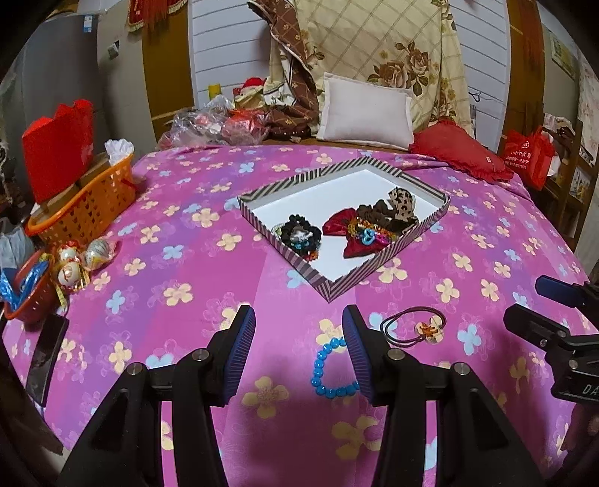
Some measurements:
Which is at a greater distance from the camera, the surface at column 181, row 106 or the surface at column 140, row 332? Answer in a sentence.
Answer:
When the surface at column 181, row 106 and the surface at column 140, row 332 are compared by camera distance, the farther is the surface at column 181, row 106.
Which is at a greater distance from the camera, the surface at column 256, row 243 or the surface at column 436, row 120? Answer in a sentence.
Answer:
When the surface at column 256, row 243 and the surface at column 436, row 120 are compared by camera distance, the farther is the surface at column 436, row 120.
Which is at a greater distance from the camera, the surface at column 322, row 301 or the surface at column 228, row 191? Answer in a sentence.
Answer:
When the surface at column 322, row 301 and the surface at column 228, row 191 are compared by camera distance, the farther is the surface at column 228, row 191.
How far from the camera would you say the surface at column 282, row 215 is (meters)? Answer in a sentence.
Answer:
The surface at column 282, row 215 appears at a camera distance of 0.375m.
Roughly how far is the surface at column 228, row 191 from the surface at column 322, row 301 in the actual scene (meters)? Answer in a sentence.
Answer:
A string stretched from the surface at column 228, row 191 to the surface at column 322, row 301 would measure 0.321m.
